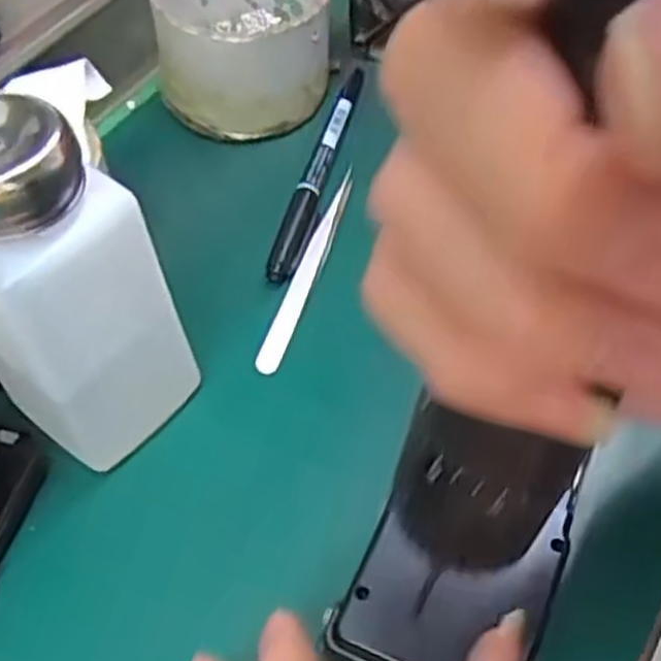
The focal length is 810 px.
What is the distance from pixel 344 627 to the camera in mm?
240

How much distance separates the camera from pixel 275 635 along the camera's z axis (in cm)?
20.4

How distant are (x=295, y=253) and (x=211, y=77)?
0.299 ft

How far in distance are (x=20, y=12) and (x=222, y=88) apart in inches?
3.54

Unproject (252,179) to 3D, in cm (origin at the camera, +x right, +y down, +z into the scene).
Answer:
(-3.6, -6.9, 37.6)

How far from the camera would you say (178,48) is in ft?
1.184

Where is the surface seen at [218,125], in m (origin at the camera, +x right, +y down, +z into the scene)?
(-0.053, -0.097, 0.386)

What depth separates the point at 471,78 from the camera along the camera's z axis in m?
0.108

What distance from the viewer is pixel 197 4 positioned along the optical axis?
41.2cm

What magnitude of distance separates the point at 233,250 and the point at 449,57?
0.254 metres

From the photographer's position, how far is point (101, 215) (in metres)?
0.229

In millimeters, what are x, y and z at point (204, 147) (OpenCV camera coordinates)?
(-60, -88, 393)

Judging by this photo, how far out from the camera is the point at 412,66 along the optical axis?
0.375ft

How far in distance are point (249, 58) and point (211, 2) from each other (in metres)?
0.078

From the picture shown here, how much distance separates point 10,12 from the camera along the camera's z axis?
353 millimetres

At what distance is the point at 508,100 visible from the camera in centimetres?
10.5
